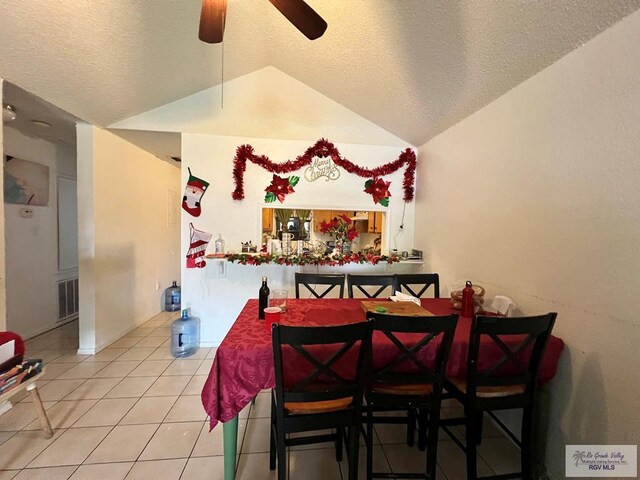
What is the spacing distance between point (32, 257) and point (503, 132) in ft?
16.7

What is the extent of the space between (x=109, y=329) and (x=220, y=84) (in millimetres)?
3127

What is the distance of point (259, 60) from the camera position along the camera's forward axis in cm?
287

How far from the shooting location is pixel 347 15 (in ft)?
6.41

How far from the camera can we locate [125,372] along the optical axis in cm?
261

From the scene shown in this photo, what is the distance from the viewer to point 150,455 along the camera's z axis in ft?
5.55

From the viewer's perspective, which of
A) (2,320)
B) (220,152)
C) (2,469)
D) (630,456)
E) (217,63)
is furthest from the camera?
(220,152)

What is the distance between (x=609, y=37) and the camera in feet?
4.48

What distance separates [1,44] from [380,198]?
331 centimetres

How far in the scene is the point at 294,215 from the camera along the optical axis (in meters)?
3.74

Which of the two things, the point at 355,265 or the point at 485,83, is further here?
the point at 355,265

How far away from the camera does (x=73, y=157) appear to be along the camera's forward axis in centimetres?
373

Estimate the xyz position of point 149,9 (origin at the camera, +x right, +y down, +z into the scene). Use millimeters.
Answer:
(-1178, -1593, 1857)

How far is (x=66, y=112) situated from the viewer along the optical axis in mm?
2539

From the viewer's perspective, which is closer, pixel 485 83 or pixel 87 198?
pixel 485 83

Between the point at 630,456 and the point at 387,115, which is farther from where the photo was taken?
the point at 387,115

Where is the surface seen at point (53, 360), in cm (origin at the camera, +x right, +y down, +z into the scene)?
(-276, 125, 278)

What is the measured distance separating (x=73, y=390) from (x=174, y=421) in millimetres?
1098

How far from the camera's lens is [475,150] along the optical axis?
7.70 feet

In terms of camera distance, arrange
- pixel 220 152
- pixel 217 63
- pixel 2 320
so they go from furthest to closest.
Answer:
pixel 220 152, pixel 217 63, pixel 2 320

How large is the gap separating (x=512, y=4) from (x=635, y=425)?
2.20 meters

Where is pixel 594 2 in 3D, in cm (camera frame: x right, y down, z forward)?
(132, -114, 129)

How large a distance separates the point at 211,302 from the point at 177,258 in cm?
217
